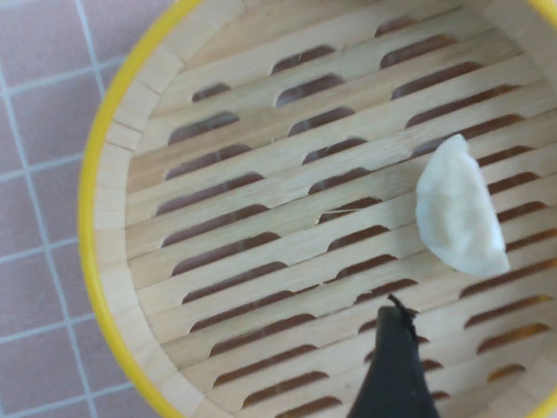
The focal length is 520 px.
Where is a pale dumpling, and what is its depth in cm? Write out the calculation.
Location: (455, 211)
Endpoints: (434, 152), (475, 275)
Span in pixels = sqrt((475 - 434)^2 + (275 - 152)^2) = 130 px
Real span: about 5.5 cm
Depth = focal length * real span / span in pixels = 520 * 5.5 / 130 = 22.0 cm
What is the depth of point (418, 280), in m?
0.235
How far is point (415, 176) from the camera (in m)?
0.232
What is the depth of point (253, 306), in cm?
24.2
